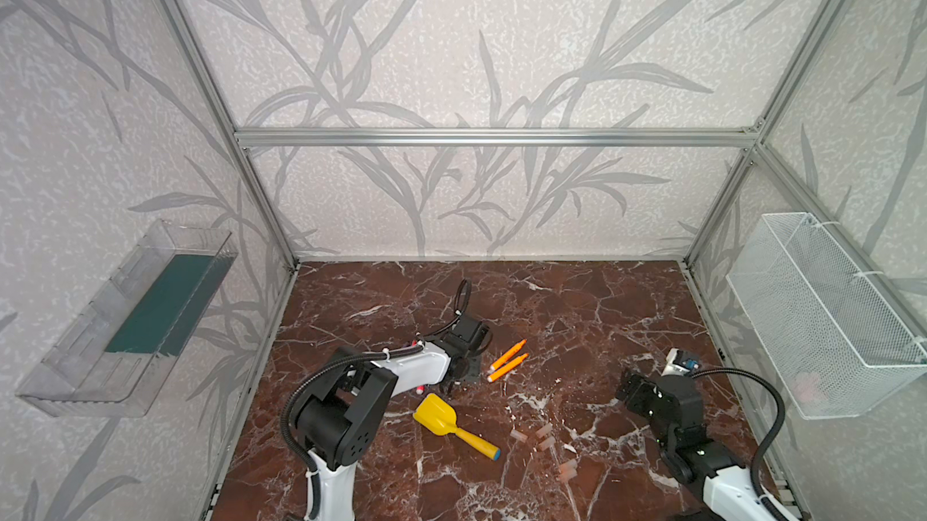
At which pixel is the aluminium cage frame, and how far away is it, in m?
(289, 254), 1.235 m
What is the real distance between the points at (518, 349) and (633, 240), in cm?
51.0
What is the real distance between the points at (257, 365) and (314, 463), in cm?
62.4
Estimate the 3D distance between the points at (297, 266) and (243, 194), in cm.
27.1
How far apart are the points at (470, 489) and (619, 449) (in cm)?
32.5
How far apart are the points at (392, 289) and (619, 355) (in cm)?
62.3
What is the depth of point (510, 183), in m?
1.094
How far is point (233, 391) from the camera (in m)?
0.995
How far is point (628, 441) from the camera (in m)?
0.896
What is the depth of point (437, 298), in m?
1.153
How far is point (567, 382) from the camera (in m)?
0.988
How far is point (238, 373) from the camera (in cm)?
101.8
